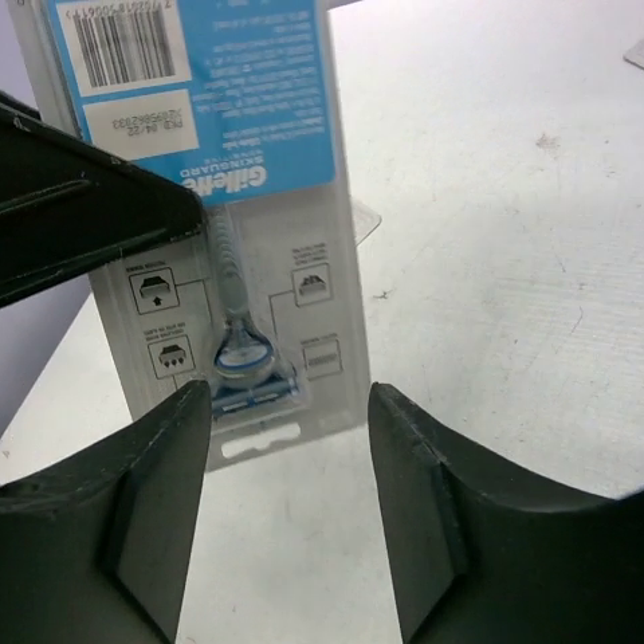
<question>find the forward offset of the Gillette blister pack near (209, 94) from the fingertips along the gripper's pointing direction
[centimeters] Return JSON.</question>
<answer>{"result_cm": 7.7}</answer>
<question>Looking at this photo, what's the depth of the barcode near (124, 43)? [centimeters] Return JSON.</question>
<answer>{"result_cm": 15.2}</answer>
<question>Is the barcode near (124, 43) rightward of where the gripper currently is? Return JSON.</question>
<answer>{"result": false}</answer>
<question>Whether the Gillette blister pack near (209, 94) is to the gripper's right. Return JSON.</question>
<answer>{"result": false}</answer>
